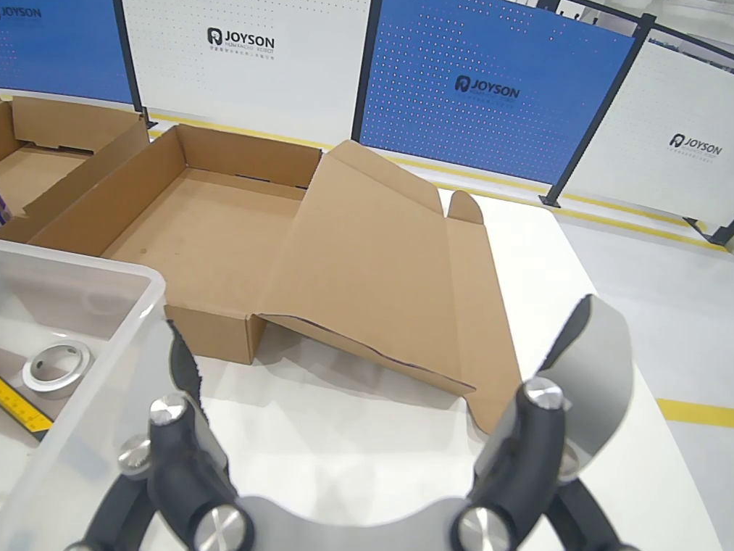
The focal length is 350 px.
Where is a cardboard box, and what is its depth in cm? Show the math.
Pixel: (358, 263)
Edges: (82, 197), (503, 308)
Span in the image = √((503 − 82)² + (308 − 197)²) = 435 px
Actual span ≈ 47.9 cm
Distance from the camera = focal length × actual span ÷ span in the image = 350 × 47.9 ÷ 435 = 38.5 cm
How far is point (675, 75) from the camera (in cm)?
186.2
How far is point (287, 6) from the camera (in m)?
1.873
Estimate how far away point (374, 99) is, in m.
2.182
